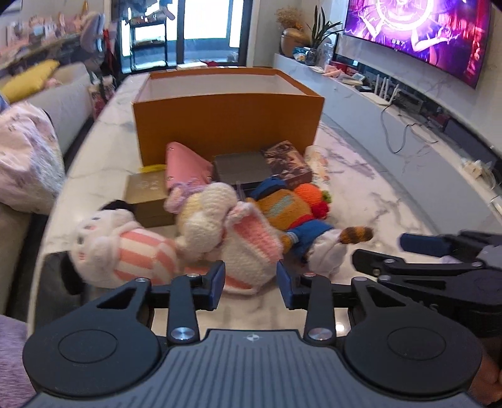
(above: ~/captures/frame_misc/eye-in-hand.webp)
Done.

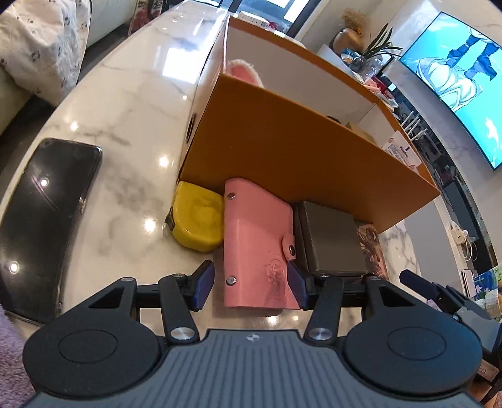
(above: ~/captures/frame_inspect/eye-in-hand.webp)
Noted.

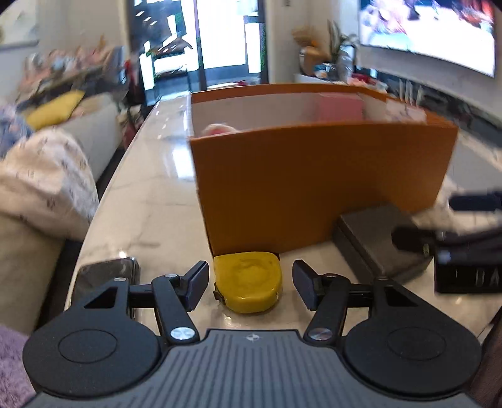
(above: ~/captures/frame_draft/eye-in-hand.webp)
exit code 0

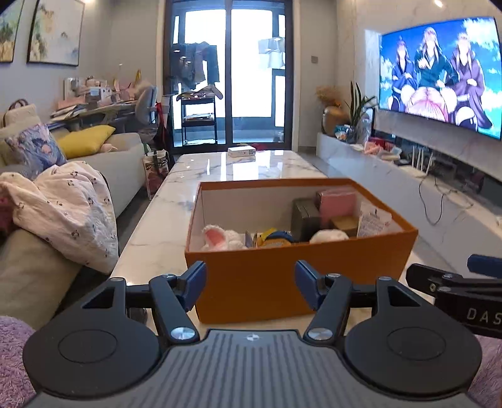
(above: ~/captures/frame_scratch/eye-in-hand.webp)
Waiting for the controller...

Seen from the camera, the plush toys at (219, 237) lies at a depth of 29.4 cm.
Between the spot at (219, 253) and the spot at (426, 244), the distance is 133.0 cm.
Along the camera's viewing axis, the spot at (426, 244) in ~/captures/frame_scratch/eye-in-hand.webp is 105.9 cm out.
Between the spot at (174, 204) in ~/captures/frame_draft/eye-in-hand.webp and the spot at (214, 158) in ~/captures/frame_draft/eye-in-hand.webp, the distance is 16.6 cm.
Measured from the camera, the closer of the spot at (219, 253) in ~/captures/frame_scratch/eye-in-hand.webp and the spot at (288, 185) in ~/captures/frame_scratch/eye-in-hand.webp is the spot at (219, 253) in ~/captures/frame_scratch/eye-in-hand.webp.
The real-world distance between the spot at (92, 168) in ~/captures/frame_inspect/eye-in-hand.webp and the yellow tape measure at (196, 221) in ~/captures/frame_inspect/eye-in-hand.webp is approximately 10.3 cm.
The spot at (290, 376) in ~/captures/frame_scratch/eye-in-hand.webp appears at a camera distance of 4.1 cm.
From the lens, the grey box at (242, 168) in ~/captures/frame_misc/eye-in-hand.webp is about 30.7 cm away.
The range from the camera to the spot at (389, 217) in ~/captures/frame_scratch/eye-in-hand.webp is 30.3 cm.
